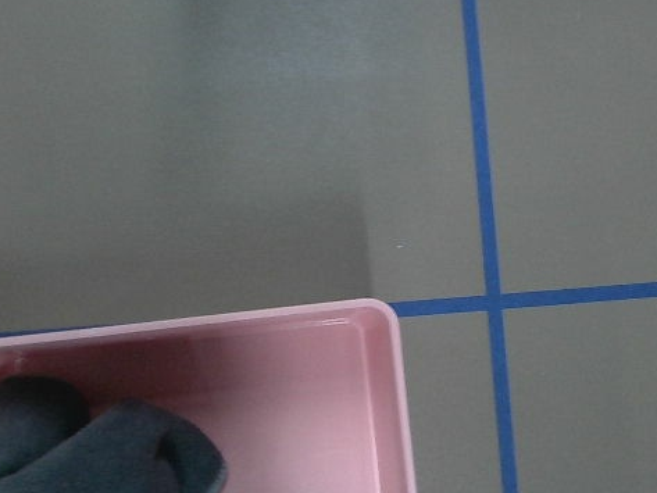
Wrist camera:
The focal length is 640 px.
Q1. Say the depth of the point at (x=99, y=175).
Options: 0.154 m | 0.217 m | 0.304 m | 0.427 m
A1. 0.427 m

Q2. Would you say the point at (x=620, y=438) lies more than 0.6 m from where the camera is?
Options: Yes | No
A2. No

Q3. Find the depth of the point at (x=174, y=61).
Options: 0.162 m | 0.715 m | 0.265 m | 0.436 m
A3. 0.436 m

